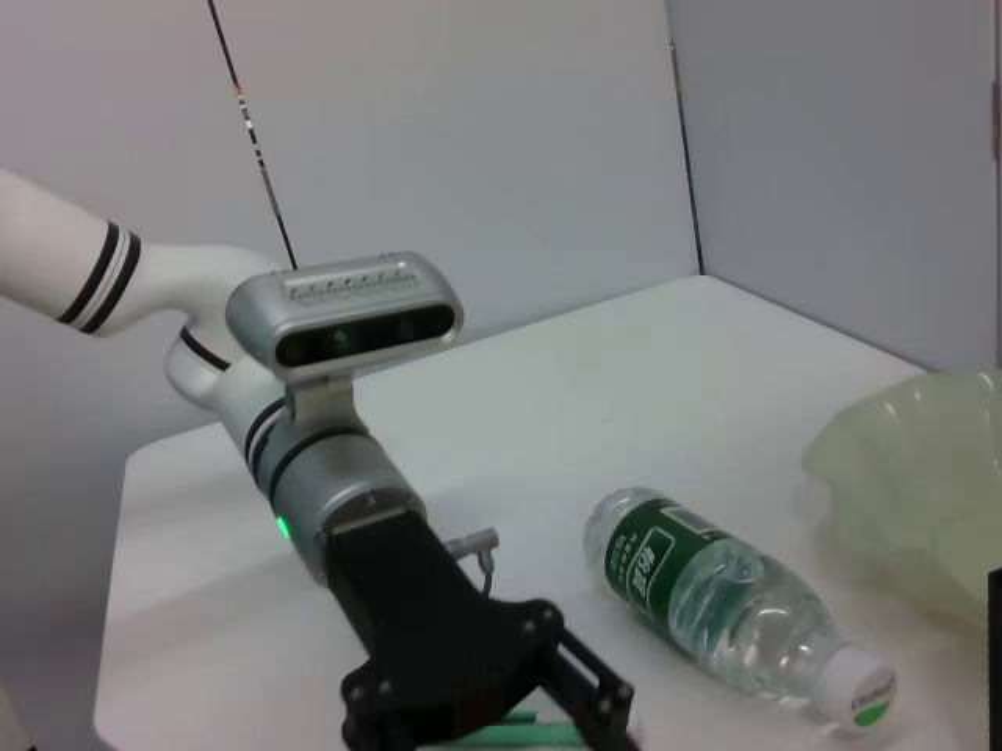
Edge to edge, the bottle at column 722, row 601 spans 59 mm.
Seen from the camera, the bottle at column 722, row 601 lies at a depth of 439 mm.
The physical length of the bottle at column 722, row 601 comes to roughly 176 mm.
